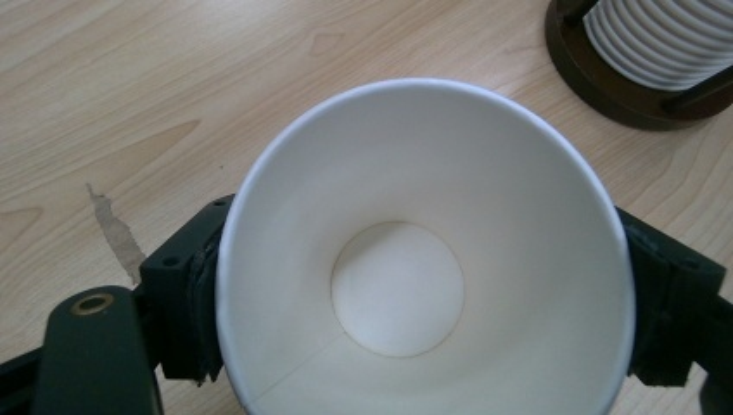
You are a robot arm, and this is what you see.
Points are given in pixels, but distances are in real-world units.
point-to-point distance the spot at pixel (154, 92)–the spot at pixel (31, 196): 6.6 cm
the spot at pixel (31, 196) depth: 15.4 cm
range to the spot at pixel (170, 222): 15.7 cm
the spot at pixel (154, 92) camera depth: 17.3 cm
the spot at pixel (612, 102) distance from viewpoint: 18.5 cm
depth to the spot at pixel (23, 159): 15.8 cm
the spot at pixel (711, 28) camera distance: 15.1 cm
